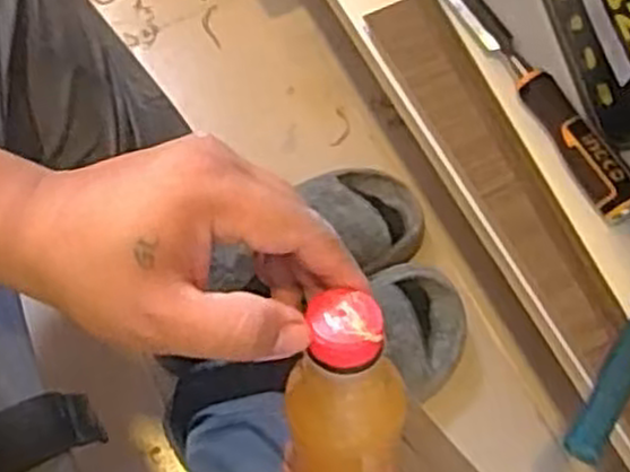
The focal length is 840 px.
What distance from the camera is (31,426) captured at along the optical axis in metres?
0.43

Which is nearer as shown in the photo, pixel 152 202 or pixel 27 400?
pixel 152 202

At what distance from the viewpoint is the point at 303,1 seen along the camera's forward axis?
0.95 meters

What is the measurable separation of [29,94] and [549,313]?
418mm

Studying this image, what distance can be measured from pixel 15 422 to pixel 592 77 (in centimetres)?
49.3

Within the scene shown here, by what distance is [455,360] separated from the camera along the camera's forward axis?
2.645ft

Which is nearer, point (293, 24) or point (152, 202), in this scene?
point (152, 202)

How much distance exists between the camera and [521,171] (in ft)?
2.32

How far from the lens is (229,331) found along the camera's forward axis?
0.988ft

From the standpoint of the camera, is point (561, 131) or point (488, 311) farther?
point (488, 311)

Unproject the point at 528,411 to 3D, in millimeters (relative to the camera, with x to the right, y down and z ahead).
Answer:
(194, 159, 811)

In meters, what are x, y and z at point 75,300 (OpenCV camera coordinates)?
(-0.089, 0.024, 0.309)

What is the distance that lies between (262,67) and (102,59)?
328mm

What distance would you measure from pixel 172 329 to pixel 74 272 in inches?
1.68

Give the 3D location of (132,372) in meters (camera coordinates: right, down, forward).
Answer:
(-0.175, 0.130, 0.810)

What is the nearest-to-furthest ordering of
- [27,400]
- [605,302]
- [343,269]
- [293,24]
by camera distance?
[343,269], [27,400], [605,302], [293,24]

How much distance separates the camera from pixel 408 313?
0.77m

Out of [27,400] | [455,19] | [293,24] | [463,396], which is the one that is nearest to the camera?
[27,400]

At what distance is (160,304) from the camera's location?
0.30 meters

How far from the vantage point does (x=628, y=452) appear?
660 mm

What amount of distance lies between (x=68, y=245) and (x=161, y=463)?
0.50m

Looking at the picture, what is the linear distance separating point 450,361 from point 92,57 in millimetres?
420

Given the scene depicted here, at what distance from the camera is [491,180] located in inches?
27.80
